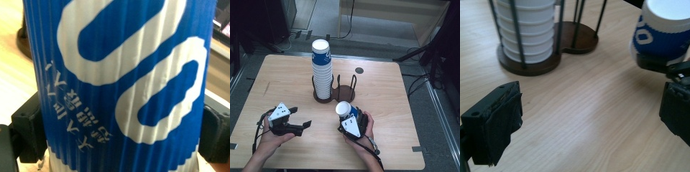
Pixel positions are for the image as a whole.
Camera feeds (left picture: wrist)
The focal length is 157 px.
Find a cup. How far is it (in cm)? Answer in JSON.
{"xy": [121, 82], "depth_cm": 4.5}
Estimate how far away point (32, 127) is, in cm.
6.5
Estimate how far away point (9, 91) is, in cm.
15.5
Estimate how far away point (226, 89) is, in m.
1.41
